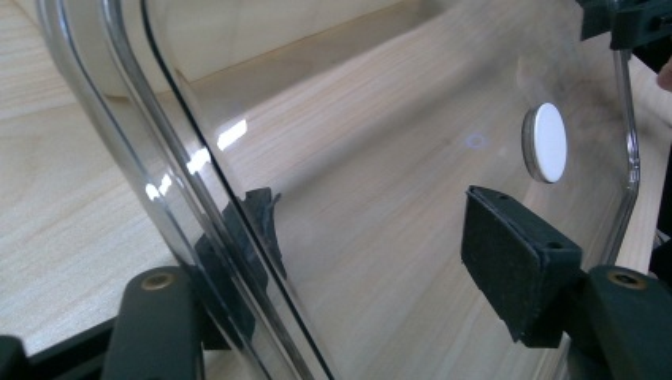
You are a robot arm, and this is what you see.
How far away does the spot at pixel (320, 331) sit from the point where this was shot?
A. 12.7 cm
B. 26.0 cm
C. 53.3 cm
A
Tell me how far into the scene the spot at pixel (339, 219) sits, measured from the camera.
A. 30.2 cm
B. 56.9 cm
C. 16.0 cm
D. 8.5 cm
C
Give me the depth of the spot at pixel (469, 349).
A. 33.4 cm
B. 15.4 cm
B
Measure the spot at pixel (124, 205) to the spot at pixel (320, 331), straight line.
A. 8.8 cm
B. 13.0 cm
A
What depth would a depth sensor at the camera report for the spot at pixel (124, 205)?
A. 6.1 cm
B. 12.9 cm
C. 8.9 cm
B
